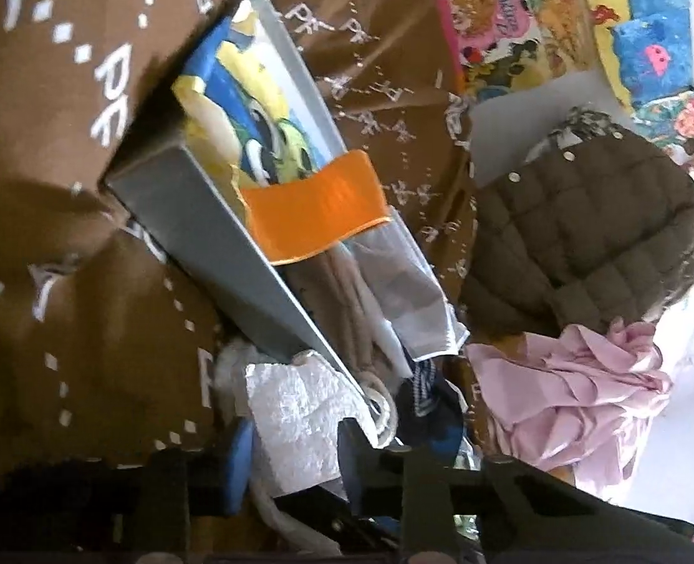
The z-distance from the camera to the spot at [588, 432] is 67.5cm.
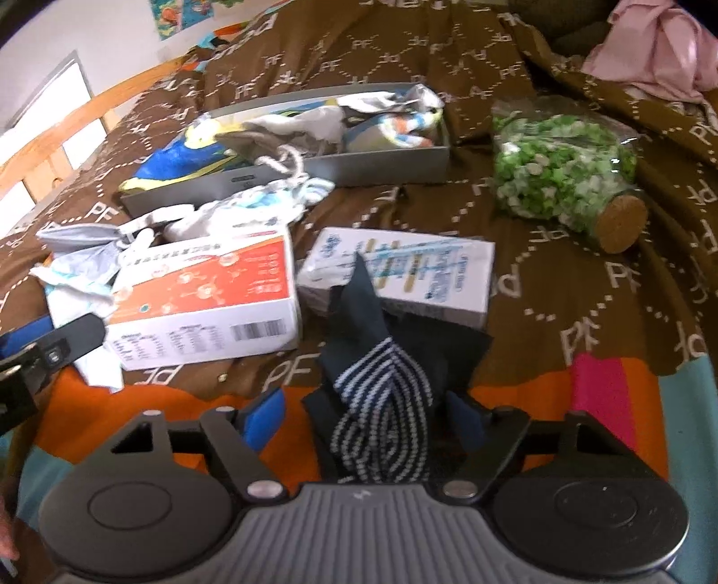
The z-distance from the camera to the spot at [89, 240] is 19.3cm.
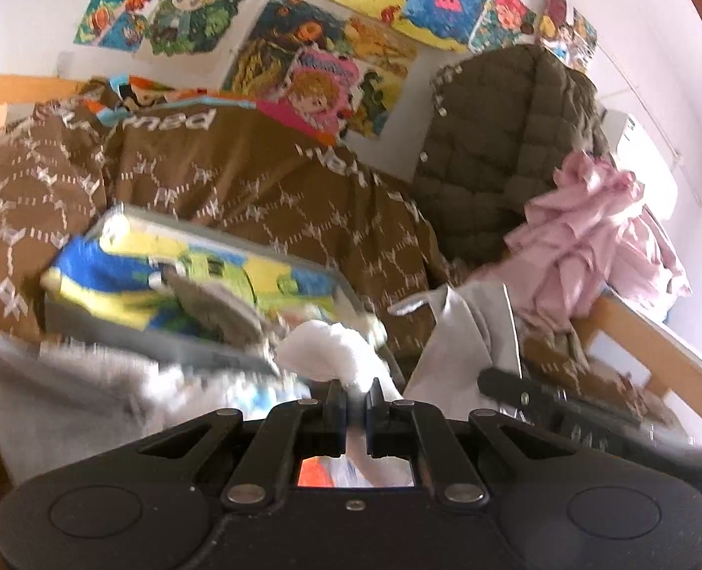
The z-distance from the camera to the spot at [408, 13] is 97.9cm.
